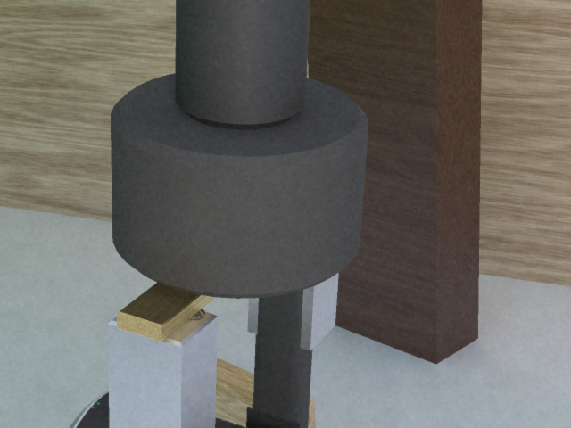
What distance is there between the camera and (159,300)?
40.4cm

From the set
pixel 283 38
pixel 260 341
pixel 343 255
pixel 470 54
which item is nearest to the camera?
pixel 283 38

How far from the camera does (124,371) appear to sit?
0.408 metres

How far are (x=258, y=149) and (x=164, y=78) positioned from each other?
0.215ft

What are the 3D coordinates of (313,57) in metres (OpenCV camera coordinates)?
(0.054, -0.302, 2.569)

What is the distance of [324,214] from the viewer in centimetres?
40.3

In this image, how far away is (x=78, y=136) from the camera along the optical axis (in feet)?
10.805

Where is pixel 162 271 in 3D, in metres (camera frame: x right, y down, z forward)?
(-0.037, 0.018, 0.407)

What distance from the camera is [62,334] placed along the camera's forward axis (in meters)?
2.788

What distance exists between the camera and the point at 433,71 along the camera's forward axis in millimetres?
2373

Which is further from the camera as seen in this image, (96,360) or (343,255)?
(96,360)

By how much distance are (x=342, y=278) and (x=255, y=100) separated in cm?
231.8

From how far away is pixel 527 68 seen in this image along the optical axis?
274.8cm

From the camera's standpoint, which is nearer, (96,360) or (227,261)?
(227,261)

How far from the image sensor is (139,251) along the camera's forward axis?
410 mm

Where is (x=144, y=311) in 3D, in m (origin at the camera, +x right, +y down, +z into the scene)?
(-0.042, 0.029, 0.397)

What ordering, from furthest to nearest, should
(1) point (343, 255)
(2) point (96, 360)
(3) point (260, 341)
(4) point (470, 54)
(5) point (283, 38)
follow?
(2) point (96, 360) > (4) point (470, 54) > (3) point (260, 341) > (1) point (343, 255) > (5) point (283, 38)

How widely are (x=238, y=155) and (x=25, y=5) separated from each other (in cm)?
293.3

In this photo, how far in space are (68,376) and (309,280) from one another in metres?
2.273

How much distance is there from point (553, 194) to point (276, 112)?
249.2cm

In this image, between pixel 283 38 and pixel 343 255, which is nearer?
pixel 283 38

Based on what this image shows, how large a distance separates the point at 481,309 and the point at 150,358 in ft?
8.053

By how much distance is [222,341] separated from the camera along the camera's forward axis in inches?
107.35
